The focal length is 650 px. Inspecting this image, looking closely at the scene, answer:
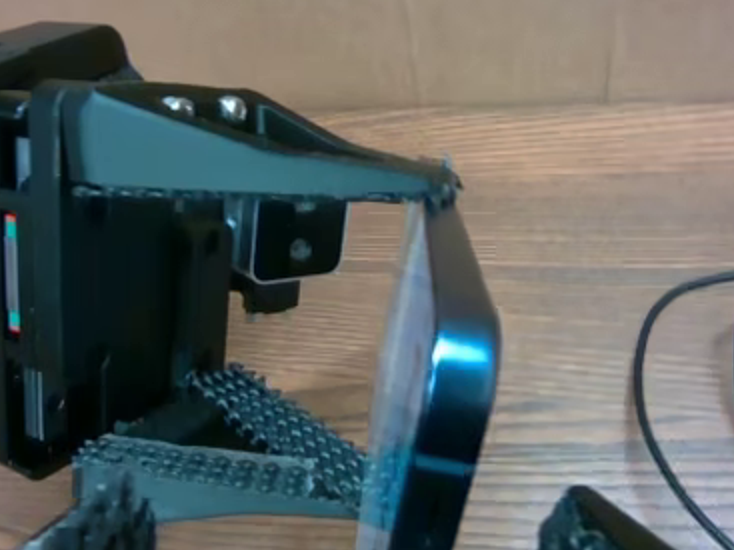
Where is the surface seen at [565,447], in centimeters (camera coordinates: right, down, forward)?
(10.5, 9.2, 34.5)

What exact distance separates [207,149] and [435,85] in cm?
41.9

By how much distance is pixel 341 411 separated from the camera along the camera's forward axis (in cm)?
38.5

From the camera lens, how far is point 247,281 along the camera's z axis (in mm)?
233

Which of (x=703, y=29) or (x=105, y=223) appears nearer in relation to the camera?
(x=105, y=223)

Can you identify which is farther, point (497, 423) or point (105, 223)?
point (497, 423)

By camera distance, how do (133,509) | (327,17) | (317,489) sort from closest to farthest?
1. (133,509)
2. (317,489)
3. (327,17)

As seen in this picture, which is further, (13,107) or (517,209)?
(517,209)

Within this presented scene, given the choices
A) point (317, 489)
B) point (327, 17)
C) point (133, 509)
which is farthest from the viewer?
point (327, 17)

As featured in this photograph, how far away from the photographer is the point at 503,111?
1.705ft

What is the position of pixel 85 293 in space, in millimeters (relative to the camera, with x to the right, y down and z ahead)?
(-69, 4, 157)

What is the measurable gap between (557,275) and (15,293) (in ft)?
1.08

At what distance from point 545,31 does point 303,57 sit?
0.628 feet

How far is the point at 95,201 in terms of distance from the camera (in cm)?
15.2

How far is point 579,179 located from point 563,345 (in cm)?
13.8

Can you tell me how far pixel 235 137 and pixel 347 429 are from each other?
270 mm

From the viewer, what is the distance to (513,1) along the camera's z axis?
454 millimetres

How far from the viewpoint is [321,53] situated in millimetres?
524

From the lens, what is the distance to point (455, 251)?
0.10m

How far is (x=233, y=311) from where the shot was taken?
451 millimetres

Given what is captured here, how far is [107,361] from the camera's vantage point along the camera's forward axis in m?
0.17

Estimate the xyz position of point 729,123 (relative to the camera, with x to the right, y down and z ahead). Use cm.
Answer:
(25.7, -10.8, 46.0)

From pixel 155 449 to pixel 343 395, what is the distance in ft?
0.75
